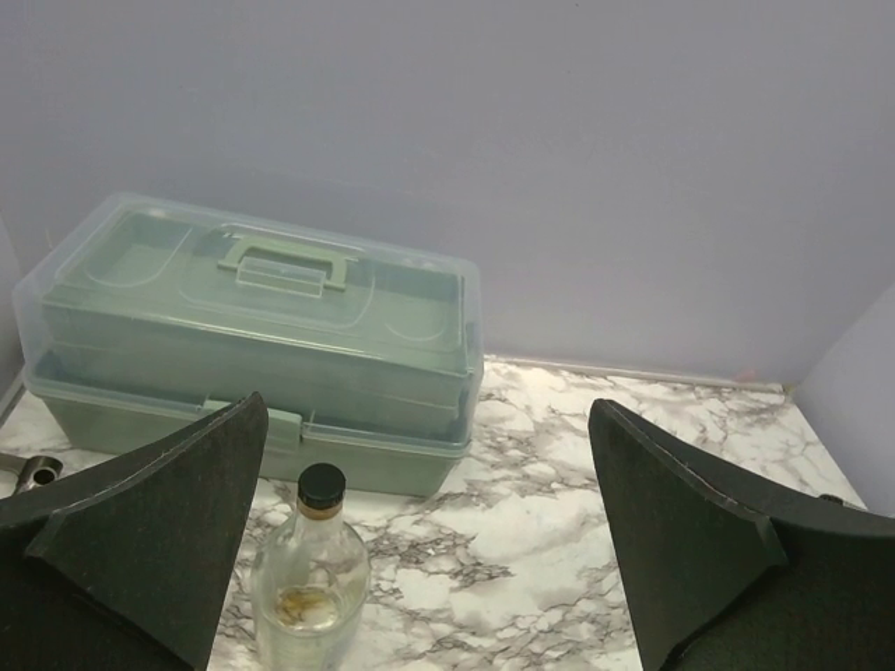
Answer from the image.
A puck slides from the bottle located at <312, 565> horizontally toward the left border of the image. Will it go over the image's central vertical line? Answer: No.
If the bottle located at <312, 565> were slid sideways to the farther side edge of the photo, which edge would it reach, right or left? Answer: Right.
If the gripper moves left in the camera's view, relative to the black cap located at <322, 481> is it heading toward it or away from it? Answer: Toward it.
